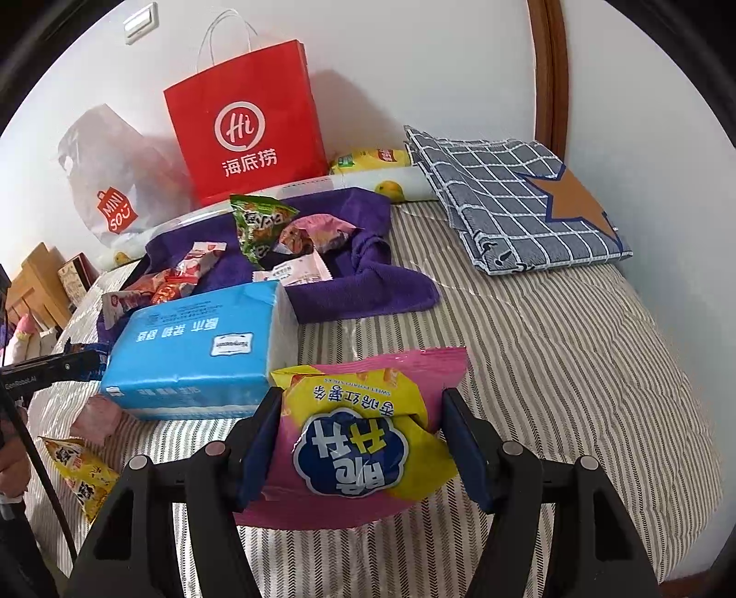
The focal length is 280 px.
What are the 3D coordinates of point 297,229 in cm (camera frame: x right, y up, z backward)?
(-6.3, 8.7, -26.0)

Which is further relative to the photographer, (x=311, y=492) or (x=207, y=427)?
(x=207, y=427)

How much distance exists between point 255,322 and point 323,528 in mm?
123

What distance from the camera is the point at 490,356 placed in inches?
7.81

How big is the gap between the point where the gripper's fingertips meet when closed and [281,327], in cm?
8.5

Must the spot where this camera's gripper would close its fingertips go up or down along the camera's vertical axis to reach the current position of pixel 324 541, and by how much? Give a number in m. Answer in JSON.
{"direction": "down", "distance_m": 0.089}

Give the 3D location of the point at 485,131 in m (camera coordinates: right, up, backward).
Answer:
(0.252, 0.385, -0.445)

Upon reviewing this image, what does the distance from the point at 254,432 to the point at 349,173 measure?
392 millimetres

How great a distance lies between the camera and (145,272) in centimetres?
31.5

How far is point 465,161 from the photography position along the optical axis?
36.5 cm

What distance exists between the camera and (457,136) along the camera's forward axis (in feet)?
1.506

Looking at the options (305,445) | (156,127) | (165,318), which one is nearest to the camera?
(305,445)

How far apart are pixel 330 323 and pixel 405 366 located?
0.437 ft

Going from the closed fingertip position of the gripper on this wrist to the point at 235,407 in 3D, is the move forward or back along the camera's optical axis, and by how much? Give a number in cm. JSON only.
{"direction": "forward", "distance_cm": 3.8}

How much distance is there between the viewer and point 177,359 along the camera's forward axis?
0.153 meters

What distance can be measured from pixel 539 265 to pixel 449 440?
0.228 m

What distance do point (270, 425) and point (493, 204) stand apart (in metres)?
0.330

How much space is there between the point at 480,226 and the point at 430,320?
11.7 centimetres

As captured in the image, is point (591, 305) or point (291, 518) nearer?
point (291, 518)

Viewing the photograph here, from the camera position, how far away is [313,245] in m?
0.267

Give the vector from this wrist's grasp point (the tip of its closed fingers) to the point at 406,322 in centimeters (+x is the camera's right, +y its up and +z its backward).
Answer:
(3.5, 3.5, -10.3)

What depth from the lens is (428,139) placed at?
13.61 inches

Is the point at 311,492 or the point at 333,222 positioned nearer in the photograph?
the point at 311,492

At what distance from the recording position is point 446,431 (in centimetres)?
10.0

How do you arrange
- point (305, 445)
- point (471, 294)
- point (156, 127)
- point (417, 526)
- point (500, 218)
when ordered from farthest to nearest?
point (156, 127) > point (500, 218) > point (471, 294) > point (417, 526) > point (305, 445)

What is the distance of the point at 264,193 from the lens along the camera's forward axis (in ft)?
1.211

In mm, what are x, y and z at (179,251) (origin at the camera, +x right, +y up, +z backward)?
(-288, 107, -369)
